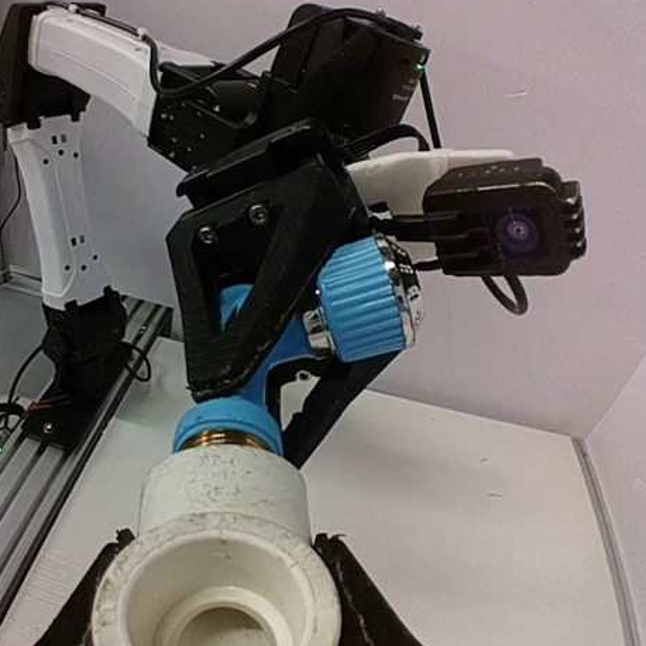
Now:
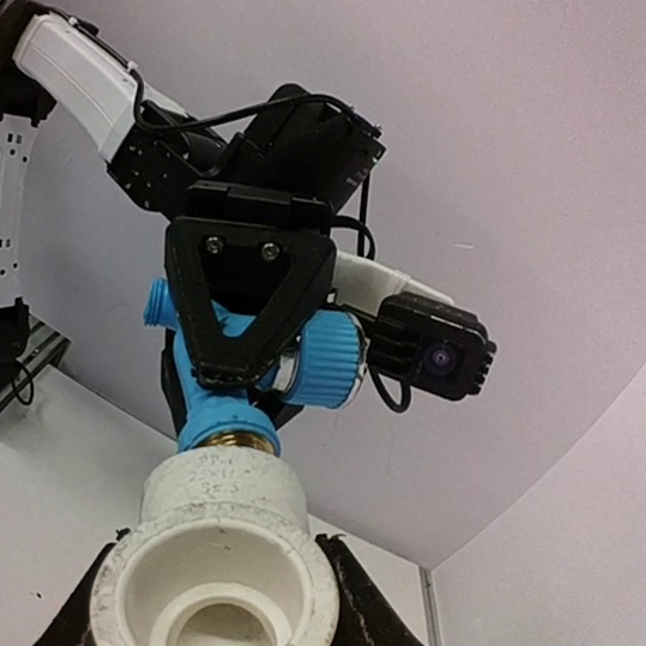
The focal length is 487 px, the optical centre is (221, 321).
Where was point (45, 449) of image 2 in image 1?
[176, 416]
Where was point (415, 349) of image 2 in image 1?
moved
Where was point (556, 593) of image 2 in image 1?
out of view
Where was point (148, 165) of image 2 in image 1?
moved
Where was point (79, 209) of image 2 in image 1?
[137, 183]
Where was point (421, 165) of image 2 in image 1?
[445, 29]
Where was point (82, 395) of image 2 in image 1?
hidden
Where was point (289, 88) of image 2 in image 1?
moved
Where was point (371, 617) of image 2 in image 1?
on the gripper
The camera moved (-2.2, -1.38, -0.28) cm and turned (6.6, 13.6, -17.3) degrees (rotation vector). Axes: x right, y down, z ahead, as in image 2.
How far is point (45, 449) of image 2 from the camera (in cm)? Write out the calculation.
Match in image 1: (176, 416)
Lens distortion: too large to triangulate
Estimated depth ≈ 56.3 cm
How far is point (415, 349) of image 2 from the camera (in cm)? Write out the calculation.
Match in image 1: it moved, so can't triangulate
Estimated depth ≈ 19.4 cm
